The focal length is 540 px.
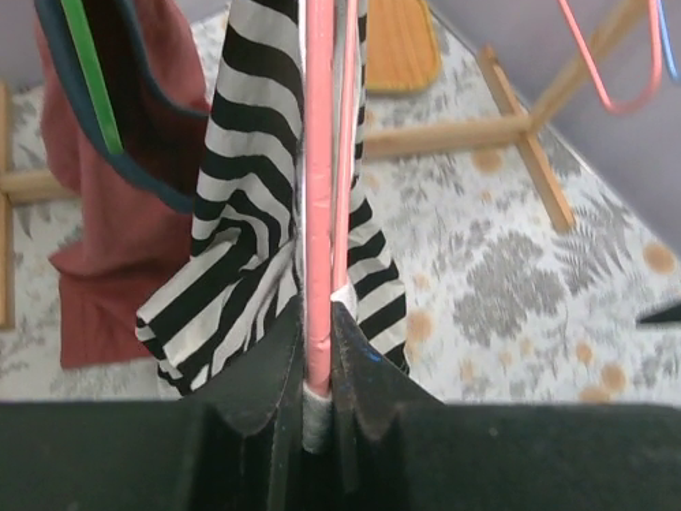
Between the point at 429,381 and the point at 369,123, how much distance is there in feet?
1.023

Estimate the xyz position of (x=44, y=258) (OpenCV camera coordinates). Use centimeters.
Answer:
(-28.6, 0.3, 50.5)

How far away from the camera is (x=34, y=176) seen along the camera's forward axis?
0.497 m

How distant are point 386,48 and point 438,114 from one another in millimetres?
112

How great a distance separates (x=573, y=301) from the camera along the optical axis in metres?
0.607

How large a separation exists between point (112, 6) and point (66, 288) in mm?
328

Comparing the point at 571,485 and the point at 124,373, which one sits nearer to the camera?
the point at 571,485

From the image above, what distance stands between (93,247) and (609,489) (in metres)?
0.423

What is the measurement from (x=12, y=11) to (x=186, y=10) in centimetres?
20.8

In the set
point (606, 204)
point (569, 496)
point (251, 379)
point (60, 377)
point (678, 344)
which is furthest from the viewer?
point (606, 204)

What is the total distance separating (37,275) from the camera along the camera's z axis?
497mm

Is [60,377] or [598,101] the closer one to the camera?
[60,377]

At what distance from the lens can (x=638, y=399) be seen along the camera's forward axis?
1.881ft

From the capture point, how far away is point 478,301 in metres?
0.582

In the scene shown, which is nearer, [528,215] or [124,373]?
[124,373]

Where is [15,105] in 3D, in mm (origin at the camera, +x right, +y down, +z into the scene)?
(-355, -163, 566)

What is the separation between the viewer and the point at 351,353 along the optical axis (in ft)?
0.336

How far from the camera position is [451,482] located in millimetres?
34

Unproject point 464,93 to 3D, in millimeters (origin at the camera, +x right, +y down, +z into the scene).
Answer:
(163, -212, 702)

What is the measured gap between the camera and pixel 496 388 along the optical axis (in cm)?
54.6

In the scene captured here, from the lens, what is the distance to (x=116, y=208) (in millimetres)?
361

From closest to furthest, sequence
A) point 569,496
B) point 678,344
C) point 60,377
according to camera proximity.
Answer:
point 569,496 < point 60,377 < point 678,344

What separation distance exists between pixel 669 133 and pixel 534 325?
0.287m
